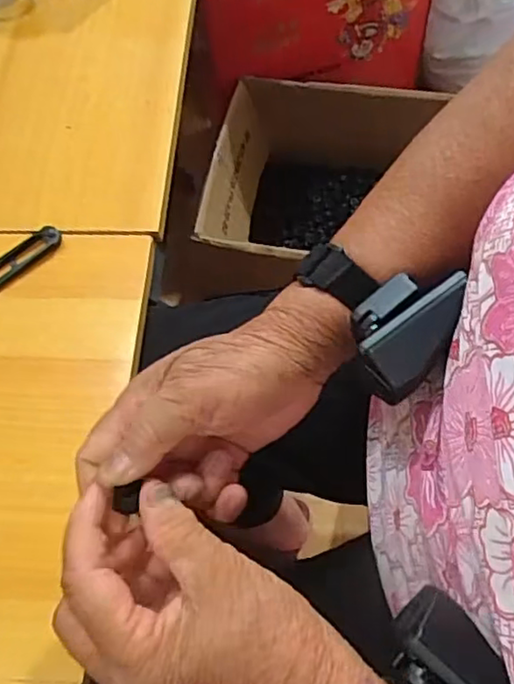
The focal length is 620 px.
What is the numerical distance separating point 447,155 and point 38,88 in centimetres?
39.0

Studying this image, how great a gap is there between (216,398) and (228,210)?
2.148 ft

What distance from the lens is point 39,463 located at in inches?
16.19

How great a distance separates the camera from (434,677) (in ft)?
0.803

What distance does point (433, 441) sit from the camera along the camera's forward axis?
300 millimetres

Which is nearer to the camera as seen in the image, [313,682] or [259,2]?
[313,682]

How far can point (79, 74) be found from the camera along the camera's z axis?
53.6cm

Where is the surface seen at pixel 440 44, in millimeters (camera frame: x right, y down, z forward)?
(300, -489, 975)

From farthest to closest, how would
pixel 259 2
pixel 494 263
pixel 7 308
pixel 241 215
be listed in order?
pixel 241 215, pixel 259 2, pixel 7 308, pixel 494 263

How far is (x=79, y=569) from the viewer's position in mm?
268

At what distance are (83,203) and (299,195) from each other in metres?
0.615

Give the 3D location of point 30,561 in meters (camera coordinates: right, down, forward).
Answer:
(-0.137, 0.134, 0.390)

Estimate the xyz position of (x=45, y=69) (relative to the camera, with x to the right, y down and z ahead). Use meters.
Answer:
(-0.184, -0.241, 0.545)

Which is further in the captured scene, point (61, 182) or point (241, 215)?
point (241, 215)

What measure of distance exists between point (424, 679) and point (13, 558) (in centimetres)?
26.1

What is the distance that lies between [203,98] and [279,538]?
2.172ft

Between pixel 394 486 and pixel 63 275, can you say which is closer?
pixel 394 486

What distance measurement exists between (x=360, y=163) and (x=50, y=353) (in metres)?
0.742

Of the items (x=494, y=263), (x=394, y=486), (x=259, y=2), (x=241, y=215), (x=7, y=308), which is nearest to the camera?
(x=494, y=263)

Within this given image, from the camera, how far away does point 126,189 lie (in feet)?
1.617

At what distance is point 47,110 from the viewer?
52.7cm

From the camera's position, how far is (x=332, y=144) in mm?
993

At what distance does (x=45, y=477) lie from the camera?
407 millimetres
